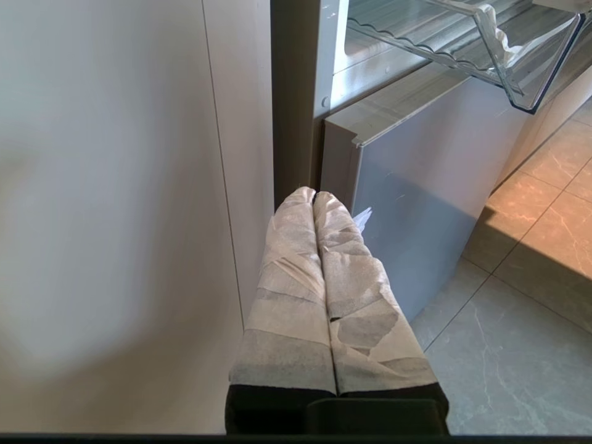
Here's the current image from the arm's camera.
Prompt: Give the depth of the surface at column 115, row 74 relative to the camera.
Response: approximately 25.7 cm

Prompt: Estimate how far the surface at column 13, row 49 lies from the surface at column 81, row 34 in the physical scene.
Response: approximately 3.7 cm

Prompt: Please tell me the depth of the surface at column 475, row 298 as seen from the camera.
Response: approximately 121.7 cm

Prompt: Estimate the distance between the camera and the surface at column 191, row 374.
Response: approximately 54.6 cm

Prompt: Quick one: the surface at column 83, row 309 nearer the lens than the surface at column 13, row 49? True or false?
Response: false

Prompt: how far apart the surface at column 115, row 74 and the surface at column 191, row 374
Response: approximately 42.2 cm

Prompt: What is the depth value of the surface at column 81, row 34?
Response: approximately 23.0 cm

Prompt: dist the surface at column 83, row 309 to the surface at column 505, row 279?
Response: approximately 124.6 cm

